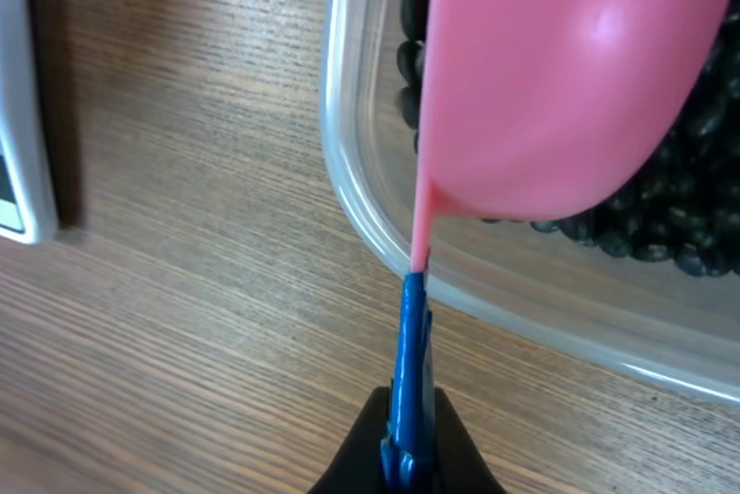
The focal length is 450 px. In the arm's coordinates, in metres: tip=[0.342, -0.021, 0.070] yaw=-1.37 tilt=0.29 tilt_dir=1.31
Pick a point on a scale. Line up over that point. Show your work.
Scale: pixel (14, 190)
Going straight down, the gripper lands at: (466, 275)
Gap right in the image ≈ -0.208 m
Gap up in the image ≈ 0.025 m
Image right, in the arm's axes = (cos(yaw), sin(yaw)) = (cos(-1.37), sin(-1.37)) = (0.199, -0.980)
Image up, in the arm's axes = (-sin(yaw), cos(yaw)) = (0.980, 0.199)
Move = gap right * image right + gap up * image up = -0.208 * (0.199, -0.980) + 0.025 * (0.980, 0.199) = (-0.017, 0.209) m
Goal = tip + move = (0.342, -0.021) + (-0.017, 0.209) = (0.325, 0.188) m
Distance to move = sqrt((-0.017)^2 + 0.209^2) = 0.210 m
Lined up already (within 0.02 m)? 0.210 >= 0.02, so no
